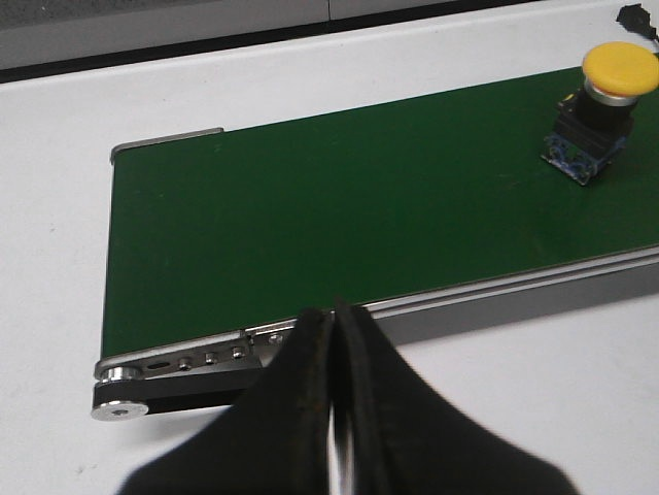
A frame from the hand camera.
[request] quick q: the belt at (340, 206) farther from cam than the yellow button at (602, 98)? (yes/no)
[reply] yes
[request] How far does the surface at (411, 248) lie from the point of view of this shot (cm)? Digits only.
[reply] 29.5
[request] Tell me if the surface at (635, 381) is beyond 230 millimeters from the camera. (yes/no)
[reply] yes
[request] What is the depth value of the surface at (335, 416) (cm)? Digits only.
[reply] 9.0
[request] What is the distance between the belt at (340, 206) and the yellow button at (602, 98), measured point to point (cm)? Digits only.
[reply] 15.4
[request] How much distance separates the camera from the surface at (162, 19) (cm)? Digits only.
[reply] 48.7
